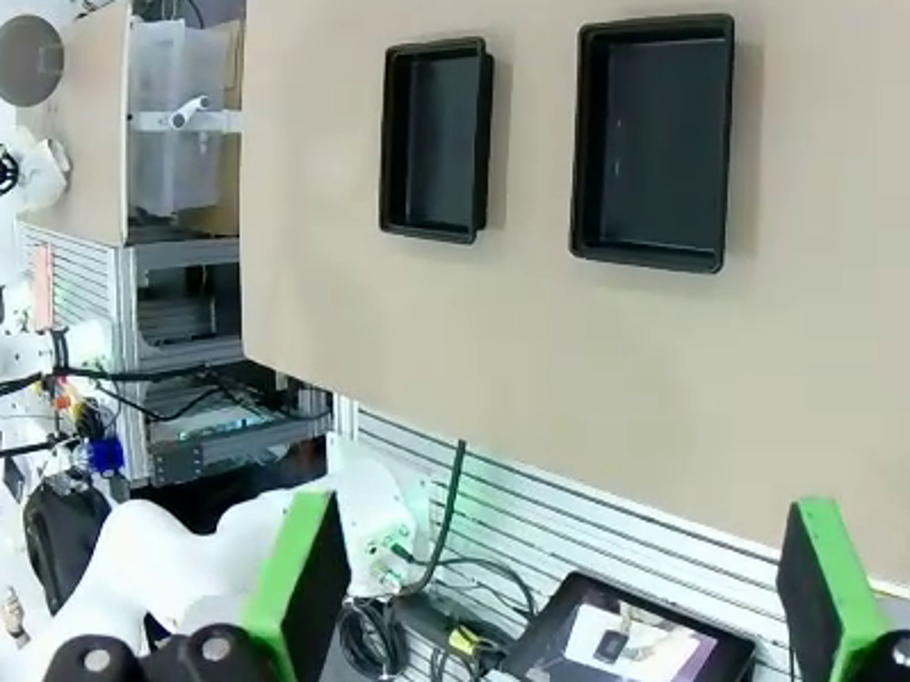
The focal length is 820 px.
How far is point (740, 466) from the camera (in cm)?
61.7
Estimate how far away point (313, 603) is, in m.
0.13
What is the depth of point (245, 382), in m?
2.53
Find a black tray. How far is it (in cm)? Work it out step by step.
Location: (653, 117)
Endpoints: (646, 265), (658, 19)
Apparent span = sqrt((658 - 646)^2 + (265 - 19)^2) = 246 px
Physical span ≈ 19.0 cm
Depth = focal length * physical span / apparent span = 820 * 19.0 / 246 = 63.3 cm
